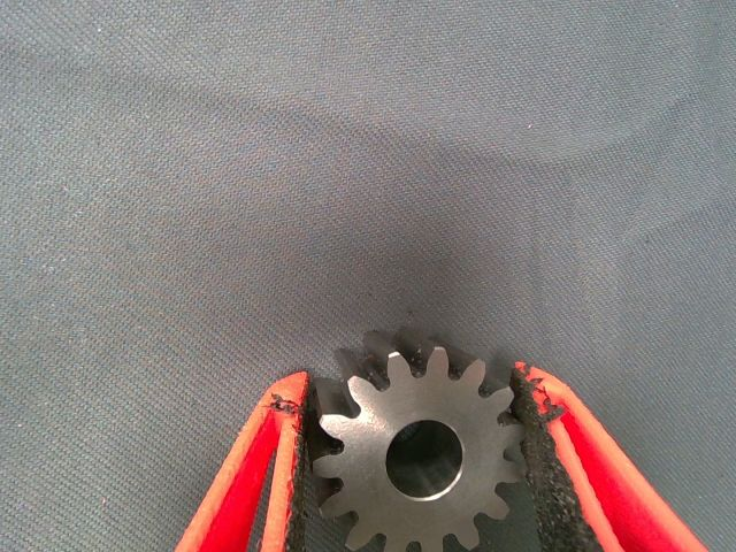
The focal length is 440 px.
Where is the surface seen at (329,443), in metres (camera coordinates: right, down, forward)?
(-0.008, 0.032, 0.081)

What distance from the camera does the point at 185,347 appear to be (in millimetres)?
95

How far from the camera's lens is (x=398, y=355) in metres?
0.080

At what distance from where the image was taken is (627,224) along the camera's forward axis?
0.118 meters

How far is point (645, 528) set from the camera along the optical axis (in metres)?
0.061

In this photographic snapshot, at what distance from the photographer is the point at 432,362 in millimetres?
81

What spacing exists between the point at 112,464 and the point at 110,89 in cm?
7.8

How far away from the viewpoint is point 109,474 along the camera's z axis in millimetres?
91

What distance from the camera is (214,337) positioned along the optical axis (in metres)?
0.096

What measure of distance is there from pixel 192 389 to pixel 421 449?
0.166 feet

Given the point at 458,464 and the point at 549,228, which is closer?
the point at 458,464

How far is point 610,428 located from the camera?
11.5 cm

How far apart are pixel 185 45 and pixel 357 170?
1.76 inches

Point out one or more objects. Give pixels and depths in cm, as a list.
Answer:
- smaller gear [420, 454]: 8.8 cm
- dark mat [345, 173]: 10.2 cm

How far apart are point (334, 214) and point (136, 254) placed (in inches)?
1.69

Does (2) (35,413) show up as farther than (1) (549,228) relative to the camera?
No

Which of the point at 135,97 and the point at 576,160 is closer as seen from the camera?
the point at 135,97

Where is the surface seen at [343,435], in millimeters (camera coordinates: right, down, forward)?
(-6, 29, 78)
